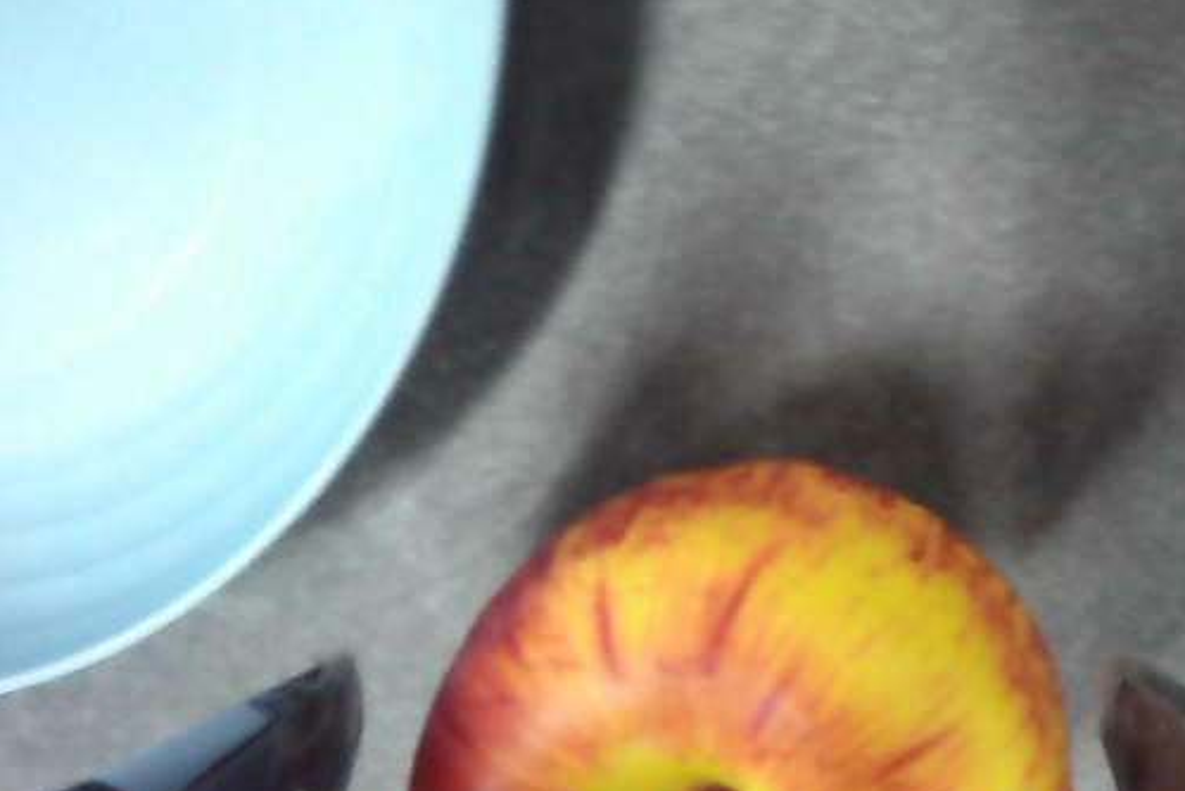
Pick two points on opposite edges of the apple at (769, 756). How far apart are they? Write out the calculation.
True span: about 6.3 cm
Endpoints: (416, 756), (1067, 756)
Apparent span = 1067 - 416 = 651 px
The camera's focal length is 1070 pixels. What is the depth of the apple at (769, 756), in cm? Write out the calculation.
Distance from the camera = focal length * true span / apparent span = 1070 * 6.3 / 651 = 10.4 cm
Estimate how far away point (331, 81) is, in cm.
14.3
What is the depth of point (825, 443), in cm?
15.2
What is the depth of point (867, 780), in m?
0.093
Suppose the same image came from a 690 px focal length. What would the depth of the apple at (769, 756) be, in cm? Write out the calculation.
Distance from the camera = focal length * true span / apparent span = 690 * 6.3 / 651 = 6.7 cm
